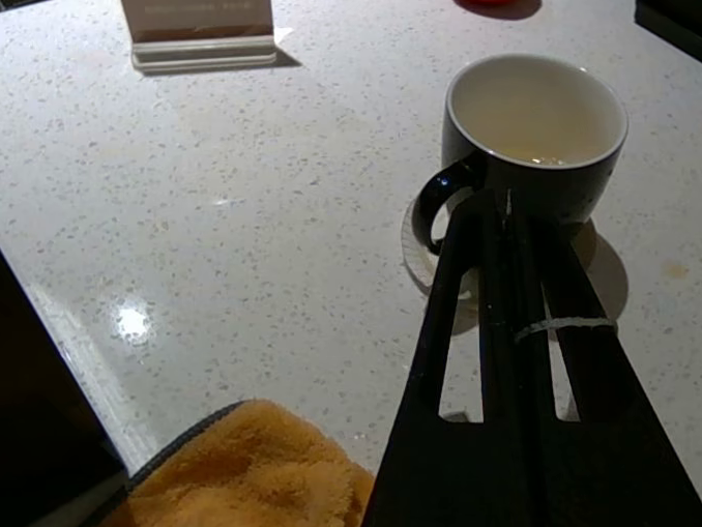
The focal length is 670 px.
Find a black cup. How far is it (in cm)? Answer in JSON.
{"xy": [535, 133], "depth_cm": 39.0}
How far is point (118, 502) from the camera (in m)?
0.278
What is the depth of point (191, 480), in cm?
28.6
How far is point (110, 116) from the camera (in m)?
0.444
